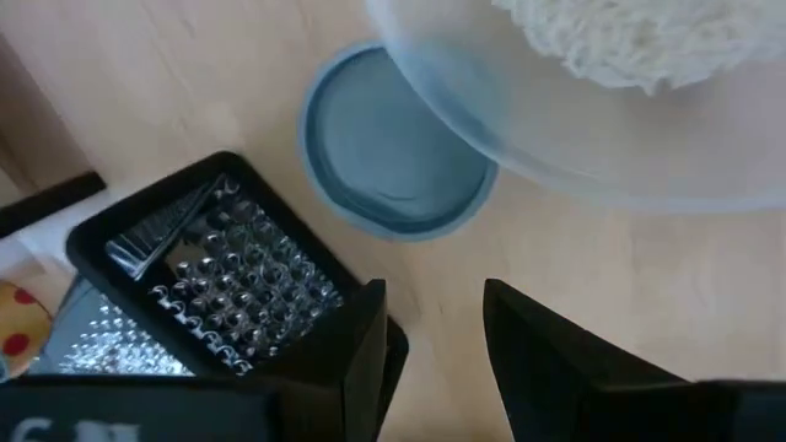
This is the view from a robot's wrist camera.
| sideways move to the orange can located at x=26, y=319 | 10.2 inches left |
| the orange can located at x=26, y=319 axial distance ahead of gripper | 5.1 inches |
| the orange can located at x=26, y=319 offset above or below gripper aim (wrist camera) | 3.7 inches down |
